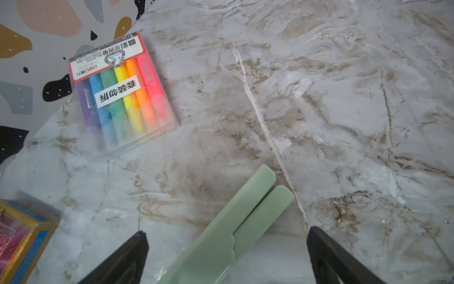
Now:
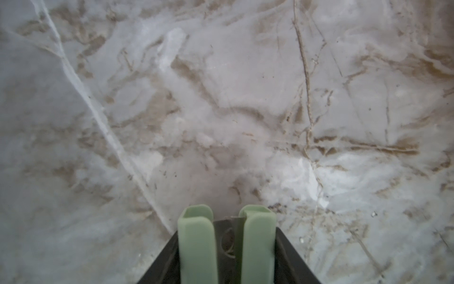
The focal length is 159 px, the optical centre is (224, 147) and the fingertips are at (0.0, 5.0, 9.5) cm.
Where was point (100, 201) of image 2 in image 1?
[252, 157]
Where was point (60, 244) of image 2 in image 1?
[227, 174]
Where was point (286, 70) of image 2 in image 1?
[375, 111]
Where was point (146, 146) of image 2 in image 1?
[282, 134]
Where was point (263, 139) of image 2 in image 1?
[357, 148]
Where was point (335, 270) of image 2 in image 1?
[411, 253]
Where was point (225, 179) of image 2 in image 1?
[330, 165]
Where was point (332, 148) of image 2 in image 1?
[409, 165]
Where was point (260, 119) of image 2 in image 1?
[356, 135]
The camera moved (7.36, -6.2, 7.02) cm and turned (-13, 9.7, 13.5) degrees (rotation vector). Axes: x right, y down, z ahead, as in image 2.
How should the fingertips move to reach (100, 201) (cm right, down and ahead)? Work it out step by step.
In image 1: (252, 157)
Lens distortion: small
Without the rotation = (252, 157) rotated by (13, -9.7, -13.5) degrees = (222, 117)
Disparity in x = 222 − 100 = 122 px
Pixels from centre = 222 − 224 = -2 px
Depth = (focal length × move right − pixels from centre × move ahead) / disparity = (159 × 7.36 − (-2) × 7.02) / 122 = (1170.24 − (-14.04)) / 122 = 1184.28 / 122 = 9.7 cm
Right of the camera ≈ -7.5 cm
Down from the camera ≈ 3.1 cm
Offset = (right, down, depth) − fingertips = (-7.5, 3.1, 9.7) − (0.0, 5.0, 9.5) = (-7.5, -1.9, 0.2) cm
Would closing now pinch that exact spot? no
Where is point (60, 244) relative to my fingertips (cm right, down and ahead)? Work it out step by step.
In image 1: (227, 174)
Lens distortion: small
Without the rotation = (227, 174) rotated by (13, -9.7, -13.5) degrees = (202, 140)
Disparity in x = 202 − 60 = 142 px
Pixels from centre = 202 − 224 = -22 px
Depth = (focal length × move right − pixels from centre × move ahead) / disparity = (159 × 7.36 − (-22) × 7.02) / 142 = (1170.24 − (-154.44)) / 142 = 1324.68 / 142 = 9.3 cm
Right of the camera ≈ -9.6 cm
Down from the camera ≈ 5.3 cm
Offset = (right, down, depth) − fingertips = (-9.6, 5.3, 9.3) − (0.0, 5.0, 9.5) = (-9.6, 0.3, -0.2) cm
Would closing now pinch that exact spot? no
